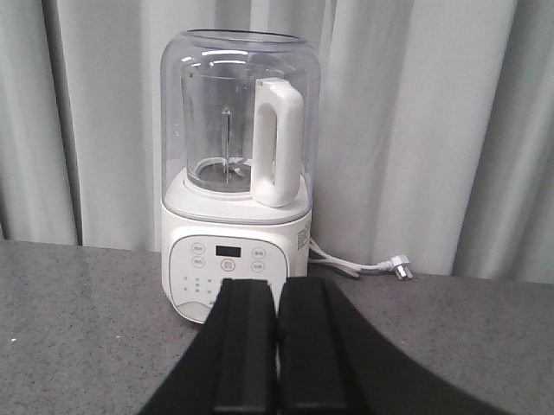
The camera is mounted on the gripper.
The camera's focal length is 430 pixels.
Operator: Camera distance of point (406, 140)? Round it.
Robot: Somewhere near 67 cm.
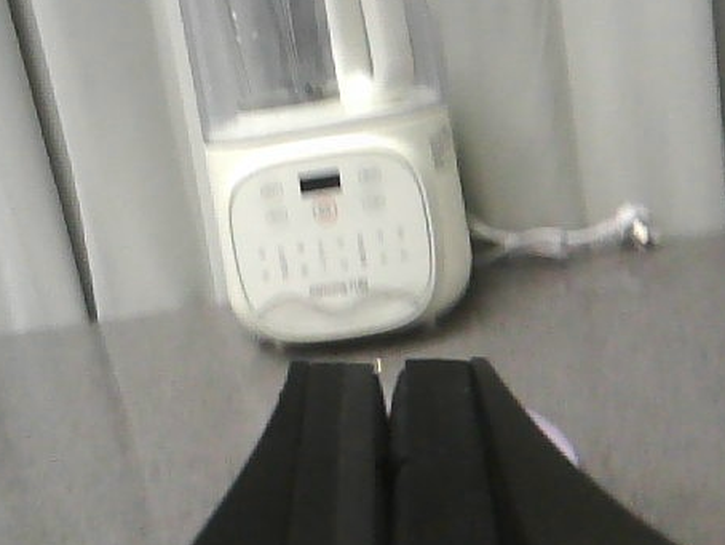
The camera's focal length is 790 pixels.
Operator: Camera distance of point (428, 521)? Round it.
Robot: Somewhere near 8 cm.
